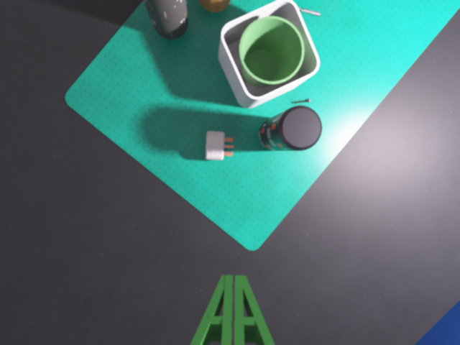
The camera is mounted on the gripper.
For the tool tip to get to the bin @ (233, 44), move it 6 mm left, 92 mm up and 394 mm forward.
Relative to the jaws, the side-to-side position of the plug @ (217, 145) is 27 mm left.
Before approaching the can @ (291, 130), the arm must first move 64 mm right and 4 mm up.
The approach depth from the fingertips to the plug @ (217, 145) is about 307 mm.
